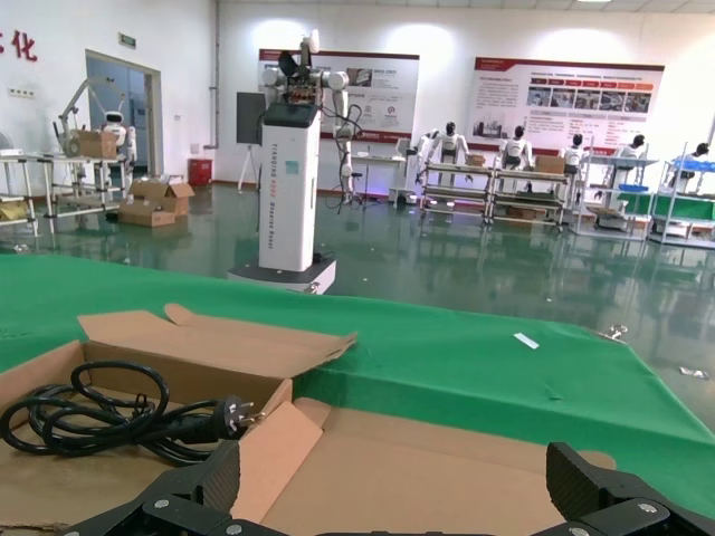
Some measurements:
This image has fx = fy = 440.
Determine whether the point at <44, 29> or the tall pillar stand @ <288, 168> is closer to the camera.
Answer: the tall pillar stand @ <288, 168>
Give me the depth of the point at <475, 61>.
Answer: approx. 594 centimeters
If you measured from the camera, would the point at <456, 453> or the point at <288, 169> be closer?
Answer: the point at <456, 453>
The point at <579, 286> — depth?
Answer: approx. 356 centimeters
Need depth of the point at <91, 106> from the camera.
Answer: approx. 513 centimeters
